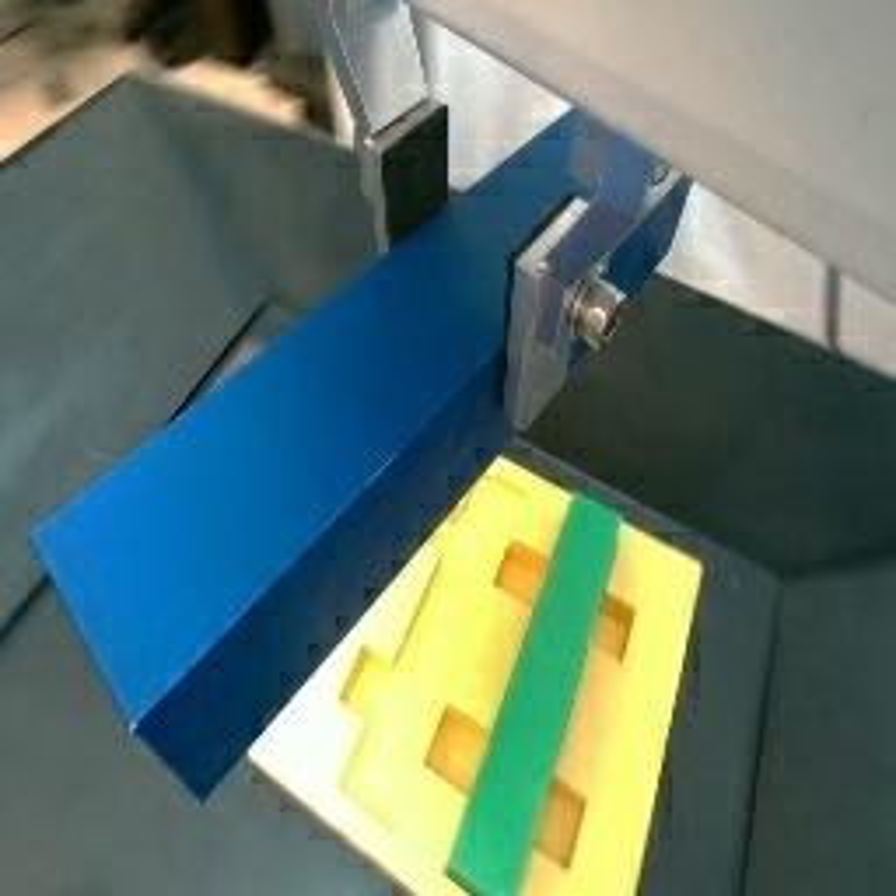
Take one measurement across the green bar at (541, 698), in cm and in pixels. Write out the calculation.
Physical size: about 3.4 cm
Opposite edges: (510, 689), (567, 706)
Size in the image = sqrt((567 - 510)^2 + (706 - 689)^2) = 59 px
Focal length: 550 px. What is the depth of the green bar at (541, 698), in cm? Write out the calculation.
Distance from the camera = focal length * physical size / size in the image = 550 * 3.4 / 59 = 31.7 cm
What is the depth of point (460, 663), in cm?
36.3
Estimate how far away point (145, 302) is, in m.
0.513
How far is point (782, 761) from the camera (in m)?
0.362
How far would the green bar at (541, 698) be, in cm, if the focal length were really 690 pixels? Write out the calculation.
Distance from the camera = focal length * physical size / size in the image = 690 * 3.4 / 59 = 39.8 cm
